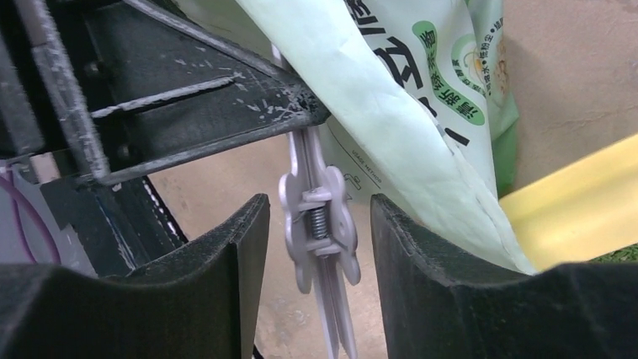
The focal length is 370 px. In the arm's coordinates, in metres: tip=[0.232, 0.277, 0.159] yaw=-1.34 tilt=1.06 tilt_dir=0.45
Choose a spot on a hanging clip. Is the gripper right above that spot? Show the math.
Hanging clip: pixel (316, 224)
Going straight down, the gripper lands at: (319, 200)
Gap right in the picture ≈ 0.003 m
Gap up in the picture ≈ -0.009 m
Picture right, in the arm's axes = (cos(yaw), sin(yaw)) = (cos(-1.34), sin(-1.34)) = (0.229, -0.973)
Picture up, in the arm's axes = (-sin(yaw), cos(yaw)) = (0.973, 0.229)
Move = gap right * picture right + gap up * picture up = 0.003 * (0.229, -0.973) + (-0.009) * (0.973, 0.229) = (-0.008, -0.005) m
Target = tip + move = (0.232, 0.277) + (-0.008, -0.005) = (0.224, 0.272) m
Length of the move = sqrt((-0.008)^2 + (-0.005)^2) = 0.009 m
Lined up (within 0.02 m)? 0.009 < 0.02, so yes
